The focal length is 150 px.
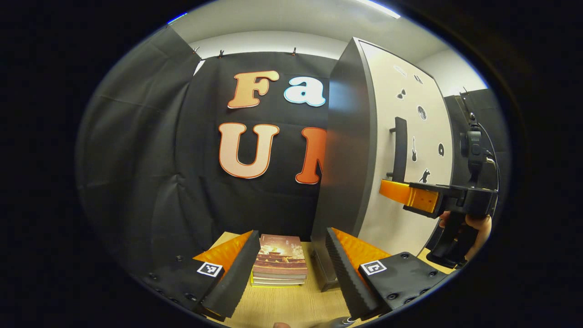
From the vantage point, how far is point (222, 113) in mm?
691

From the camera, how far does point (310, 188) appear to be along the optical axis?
2.242 feet

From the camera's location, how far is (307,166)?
677 millimetres

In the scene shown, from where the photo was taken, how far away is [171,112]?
1.940ft

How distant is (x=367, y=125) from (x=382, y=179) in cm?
12.2

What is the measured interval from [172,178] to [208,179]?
0.23 metres

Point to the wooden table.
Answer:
(291, 305)

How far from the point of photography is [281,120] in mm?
690

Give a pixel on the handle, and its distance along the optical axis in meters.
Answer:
(400, 148), 0.203 meters

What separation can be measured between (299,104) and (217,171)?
0.58 m

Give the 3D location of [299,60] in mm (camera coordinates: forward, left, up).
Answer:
(718, -60, 794)

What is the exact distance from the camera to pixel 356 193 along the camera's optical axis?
0.893 ft

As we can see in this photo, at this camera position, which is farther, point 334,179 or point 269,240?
point 269,240

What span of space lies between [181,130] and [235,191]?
52.6cm

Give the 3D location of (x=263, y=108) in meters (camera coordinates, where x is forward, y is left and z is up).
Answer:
(0.692, 0.137, 0.340)

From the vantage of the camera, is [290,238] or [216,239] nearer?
[290,238]

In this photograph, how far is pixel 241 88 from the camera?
69.2 cm

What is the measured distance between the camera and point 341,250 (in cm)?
9.5

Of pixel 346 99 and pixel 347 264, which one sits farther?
pixel 346 99
